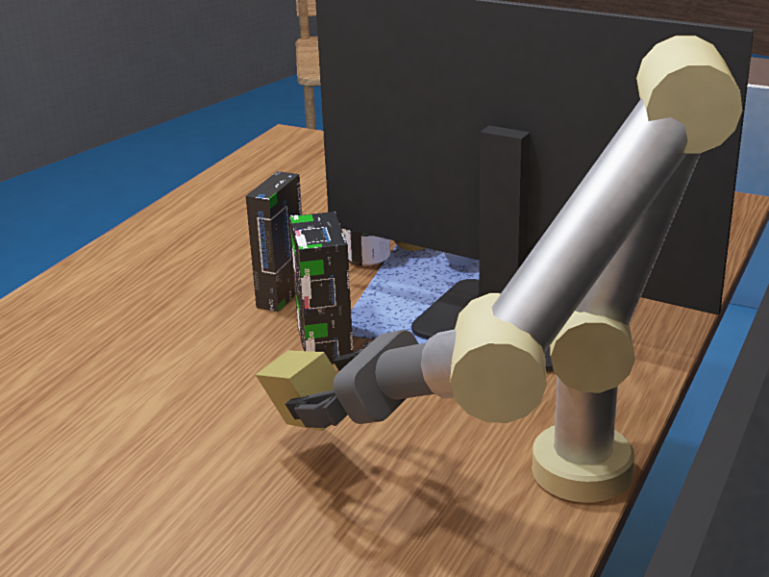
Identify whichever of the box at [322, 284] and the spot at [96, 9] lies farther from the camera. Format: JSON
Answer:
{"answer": "spot at [96, 9]"}
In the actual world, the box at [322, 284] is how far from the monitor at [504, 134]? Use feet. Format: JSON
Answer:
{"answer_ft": 1}
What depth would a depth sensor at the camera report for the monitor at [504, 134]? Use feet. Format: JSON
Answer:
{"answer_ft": 5}
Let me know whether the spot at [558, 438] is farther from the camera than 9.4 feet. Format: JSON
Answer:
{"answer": false}
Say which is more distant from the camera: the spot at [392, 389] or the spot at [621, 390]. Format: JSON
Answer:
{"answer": "spot at [621, 390]"}
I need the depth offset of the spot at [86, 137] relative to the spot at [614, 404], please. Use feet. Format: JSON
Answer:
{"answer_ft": 9}
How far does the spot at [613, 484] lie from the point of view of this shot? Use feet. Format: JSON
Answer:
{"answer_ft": 4}
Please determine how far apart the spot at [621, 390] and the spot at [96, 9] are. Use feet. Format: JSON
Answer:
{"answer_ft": 10}
